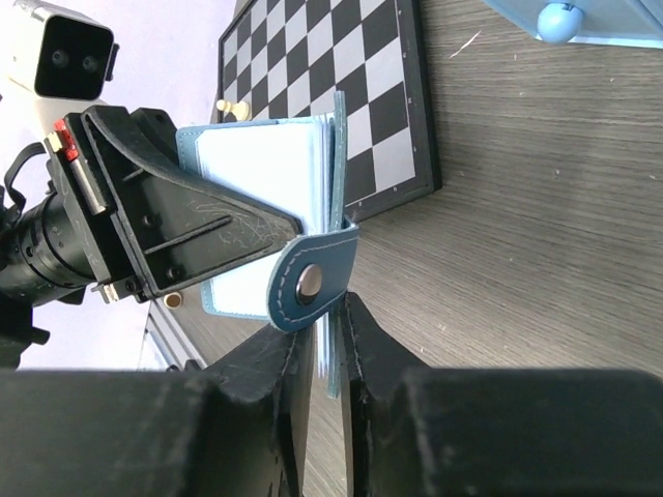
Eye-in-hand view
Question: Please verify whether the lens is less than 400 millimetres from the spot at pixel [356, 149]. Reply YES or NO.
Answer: YES

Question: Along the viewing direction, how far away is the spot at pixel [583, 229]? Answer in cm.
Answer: Maybe 22 centimetres.

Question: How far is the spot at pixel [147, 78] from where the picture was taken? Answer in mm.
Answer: About 635 millimetres from the camera.

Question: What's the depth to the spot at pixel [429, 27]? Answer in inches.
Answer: 13 inches from the camera.

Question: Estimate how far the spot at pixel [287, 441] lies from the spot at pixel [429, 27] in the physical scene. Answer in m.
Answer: About 0.32 metres apart.

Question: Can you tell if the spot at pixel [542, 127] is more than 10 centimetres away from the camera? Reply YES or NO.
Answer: YES

